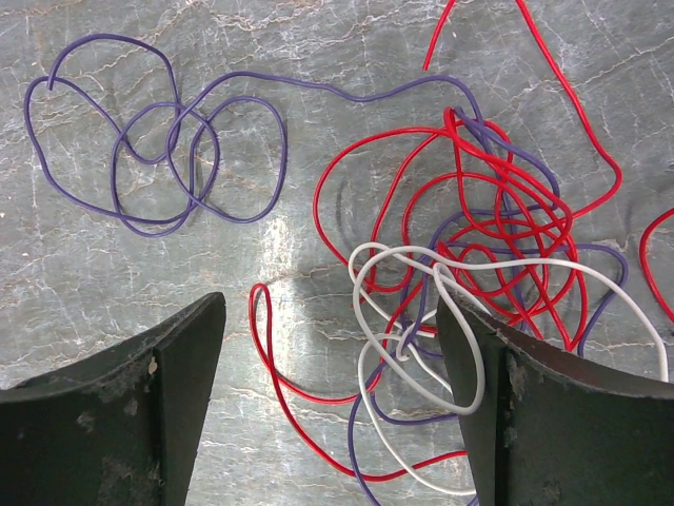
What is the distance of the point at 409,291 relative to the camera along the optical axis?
0.180 m

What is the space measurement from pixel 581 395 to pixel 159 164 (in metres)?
0.197

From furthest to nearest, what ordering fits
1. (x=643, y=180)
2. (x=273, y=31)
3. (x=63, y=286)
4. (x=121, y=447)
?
(x=63, y=286)
(x=273, y=31)
(x=643, y=180)
(x=121, y=447)

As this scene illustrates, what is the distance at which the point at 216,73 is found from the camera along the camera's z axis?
0.192 metres

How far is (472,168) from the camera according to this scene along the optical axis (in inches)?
6.71

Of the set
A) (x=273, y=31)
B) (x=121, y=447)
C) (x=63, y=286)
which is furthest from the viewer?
(x=63, y=286)

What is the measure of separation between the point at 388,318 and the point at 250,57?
0.134 m

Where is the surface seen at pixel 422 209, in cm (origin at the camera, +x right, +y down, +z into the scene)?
(3.7, -1.9, 17.6)

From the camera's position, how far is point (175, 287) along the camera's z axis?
20.4cm

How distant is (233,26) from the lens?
18.9cm

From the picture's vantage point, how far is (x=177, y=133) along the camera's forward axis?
0.198 m

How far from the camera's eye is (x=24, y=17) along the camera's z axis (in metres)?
0.213

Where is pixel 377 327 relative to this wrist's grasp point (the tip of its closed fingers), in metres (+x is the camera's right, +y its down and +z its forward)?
(0.021, 0.014, 0.034)

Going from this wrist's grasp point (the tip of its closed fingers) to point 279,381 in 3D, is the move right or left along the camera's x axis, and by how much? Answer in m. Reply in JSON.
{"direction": "left", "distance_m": 0.024}

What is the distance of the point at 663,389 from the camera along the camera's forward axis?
0.064m

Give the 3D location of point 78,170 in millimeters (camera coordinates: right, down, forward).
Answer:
(-134, -43, 212)

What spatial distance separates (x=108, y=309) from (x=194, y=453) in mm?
127

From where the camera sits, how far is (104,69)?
0.205 m

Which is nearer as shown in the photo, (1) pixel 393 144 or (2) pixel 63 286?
(1) pixel 393 144

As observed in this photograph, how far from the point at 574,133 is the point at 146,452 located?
0.178 m

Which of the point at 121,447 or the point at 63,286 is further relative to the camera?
the point at 63,286

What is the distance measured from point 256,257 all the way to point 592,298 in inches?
5.68

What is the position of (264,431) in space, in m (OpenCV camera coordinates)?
(-0.034, 0.086, 0.199)

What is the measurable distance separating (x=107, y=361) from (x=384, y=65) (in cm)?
15.3

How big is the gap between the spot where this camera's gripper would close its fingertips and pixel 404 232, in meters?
0.051

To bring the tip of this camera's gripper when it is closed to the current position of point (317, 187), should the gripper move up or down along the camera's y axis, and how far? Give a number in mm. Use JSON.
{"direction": "up", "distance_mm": 46}

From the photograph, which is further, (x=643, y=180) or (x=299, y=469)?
(x=299, y=469)
